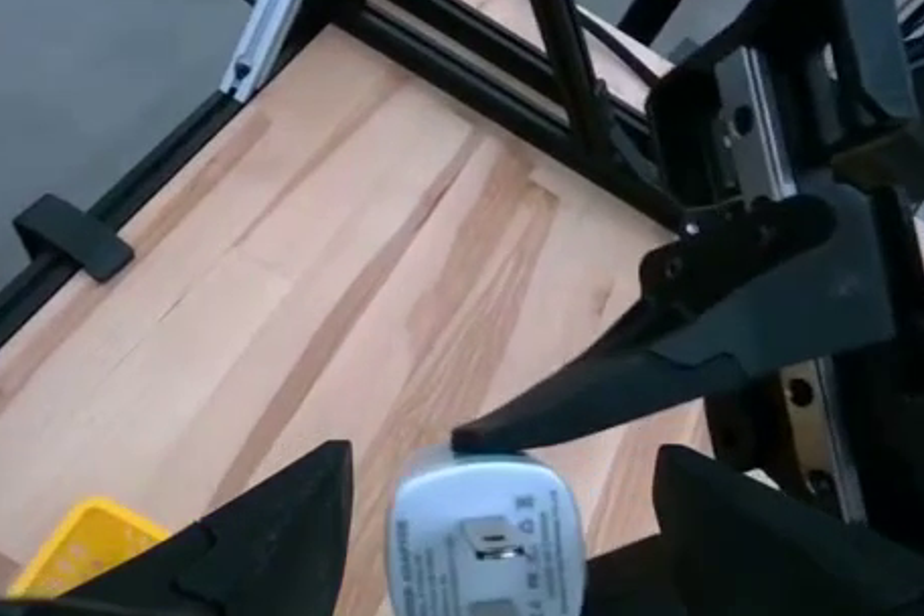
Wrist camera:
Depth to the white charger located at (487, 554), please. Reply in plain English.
Roughly 3.6 inches from the viewpoint.
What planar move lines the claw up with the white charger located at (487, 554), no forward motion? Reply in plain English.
Shift it 0.2 inches left and 0.1 inches down.
